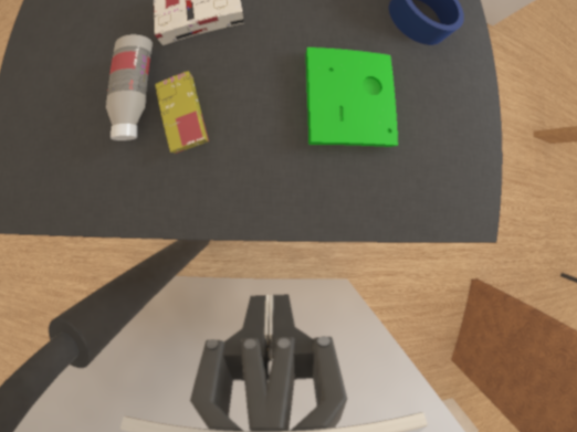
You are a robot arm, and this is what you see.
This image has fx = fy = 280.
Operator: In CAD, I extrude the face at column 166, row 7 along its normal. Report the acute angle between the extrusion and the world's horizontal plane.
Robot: Around 90°.
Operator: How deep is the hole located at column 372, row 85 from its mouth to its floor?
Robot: Around 0.6 cm.
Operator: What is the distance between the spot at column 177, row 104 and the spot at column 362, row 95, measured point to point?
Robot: Around 20.2 cm.
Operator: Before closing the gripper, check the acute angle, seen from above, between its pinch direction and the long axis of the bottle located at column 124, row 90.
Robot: Around 88°.
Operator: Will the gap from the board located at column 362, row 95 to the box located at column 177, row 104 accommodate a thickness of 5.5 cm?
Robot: Yep.
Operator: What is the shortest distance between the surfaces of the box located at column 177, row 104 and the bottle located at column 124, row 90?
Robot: Around 1.2 cm.
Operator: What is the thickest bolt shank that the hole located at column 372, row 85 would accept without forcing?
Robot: Around 2.4 cm.
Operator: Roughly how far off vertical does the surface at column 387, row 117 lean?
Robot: Around 90°.
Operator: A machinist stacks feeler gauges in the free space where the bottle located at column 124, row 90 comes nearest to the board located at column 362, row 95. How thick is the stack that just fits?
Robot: Around 18.3 cm.
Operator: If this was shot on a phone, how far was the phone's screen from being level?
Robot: Around 7°.
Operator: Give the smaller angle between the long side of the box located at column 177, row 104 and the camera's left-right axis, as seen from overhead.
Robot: Around 74°.
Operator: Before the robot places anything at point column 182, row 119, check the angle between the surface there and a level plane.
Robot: Around 0°.
